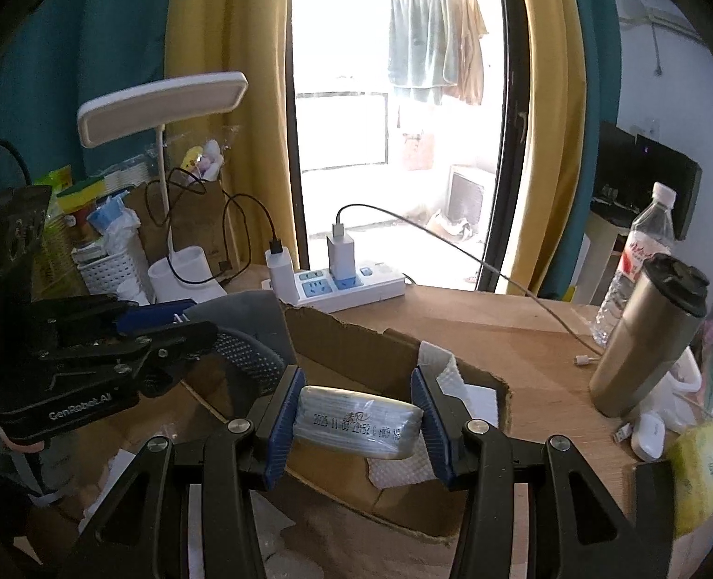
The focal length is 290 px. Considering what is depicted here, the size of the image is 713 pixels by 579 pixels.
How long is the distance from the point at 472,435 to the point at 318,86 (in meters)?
1.938

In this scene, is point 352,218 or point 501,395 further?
point 352,218

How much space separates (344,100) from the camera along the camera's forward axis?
5.148 feet

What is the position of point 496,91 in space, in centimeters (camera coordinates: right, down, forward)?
(72.5, -103.0, 109.3)

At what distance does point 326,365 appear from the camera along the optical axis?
283 millimetres

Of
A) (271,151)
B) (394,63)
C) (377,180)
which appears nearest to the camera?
(271,151)

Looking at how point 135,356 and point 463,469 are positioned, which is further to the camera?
point 135,356

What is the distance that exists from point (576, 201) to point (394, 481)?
3.162 feet

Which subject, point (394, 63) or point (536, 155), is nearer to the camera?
point (536, 155)

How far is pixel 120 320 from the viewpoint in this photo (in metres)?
0.133

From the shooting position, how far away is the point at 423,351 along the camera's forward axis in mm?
211

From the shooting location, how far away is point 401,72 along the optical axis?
1238 mm

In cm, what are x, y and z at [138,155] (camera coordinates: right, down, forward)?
(-43.3, -27.0, 40.2)

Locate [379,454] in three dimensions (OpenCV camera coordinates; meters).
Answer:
(0.008, 0.058, 0.089)

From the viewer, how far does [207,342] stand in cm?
15.5

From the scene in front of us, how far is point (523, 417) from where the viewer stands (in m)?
0.222

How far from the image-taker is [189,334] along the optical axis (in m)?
0.140

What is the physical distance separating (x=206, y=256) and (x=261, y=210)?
130mm

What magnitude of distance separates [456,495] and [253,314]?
0.202 m

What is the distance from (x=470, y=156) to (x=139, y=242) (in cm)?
165.4

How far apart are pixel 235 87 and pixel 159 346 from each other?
22.2cm

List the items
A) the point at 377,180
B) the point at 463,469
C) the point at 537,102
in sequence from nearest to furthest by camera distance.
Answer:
the point at 463,469 < the point at 537,102 < the point at 377,180

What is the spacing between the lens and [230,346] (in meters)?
0.164
